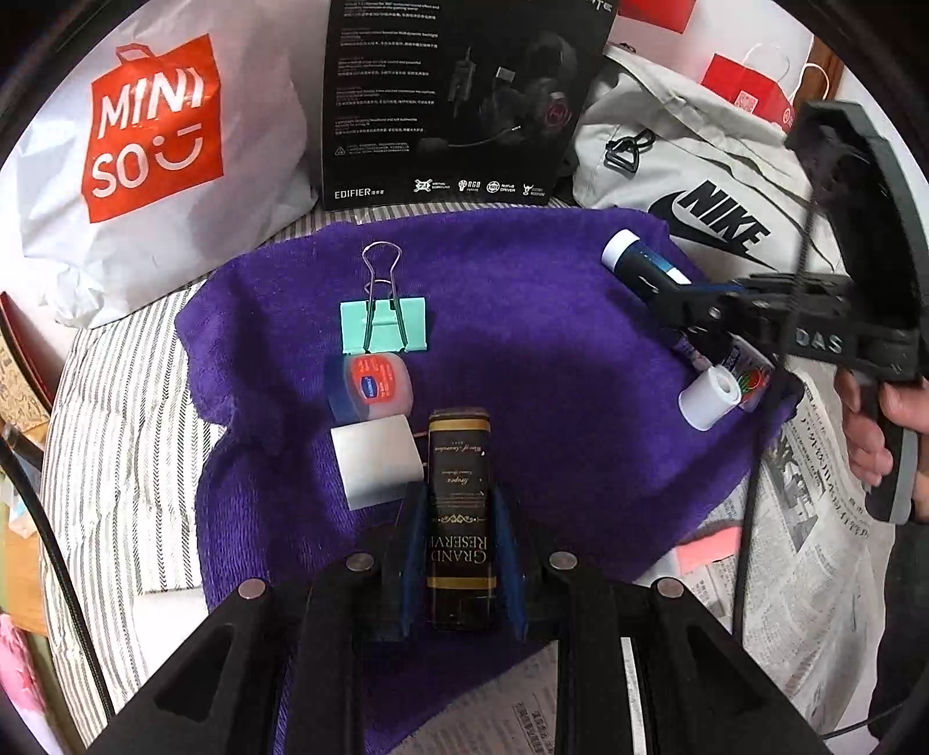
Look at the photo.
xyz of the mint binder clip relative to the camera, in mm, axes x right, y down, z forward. [-35, -37, 165]
